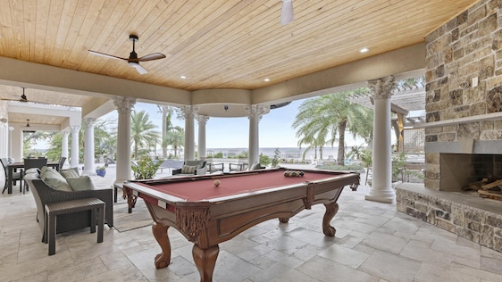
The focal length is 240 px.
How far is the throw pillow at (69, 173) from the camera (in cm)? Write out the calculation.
Endpoints: (60, 173), (79, 172)
True span ≈ 35.4 cm
Apparent span = √((79 − 60)² + (173 − 172)²) = 19 px
Depth = focal length × true span / apparent span = 240 × 35.4 / 19 = 447.2 cm
